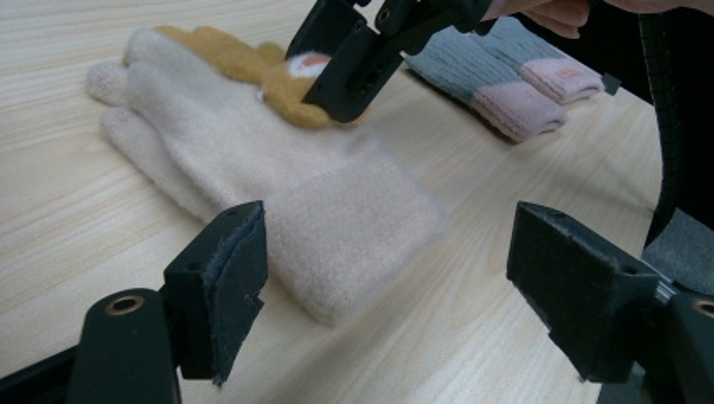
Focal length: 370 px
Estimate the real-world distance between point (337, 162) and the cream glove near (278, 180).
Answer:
approx. 32 mm
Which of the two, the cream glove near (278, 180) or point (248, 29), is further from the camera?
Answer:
point (248, 29)
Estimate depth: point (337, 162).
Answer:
approx. 172 mm
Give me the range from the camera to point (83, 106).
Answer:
approx. 189 mm
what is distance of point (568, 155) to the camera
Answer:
approx. 286 mm
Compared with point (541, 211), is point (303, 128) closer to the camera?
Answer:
no
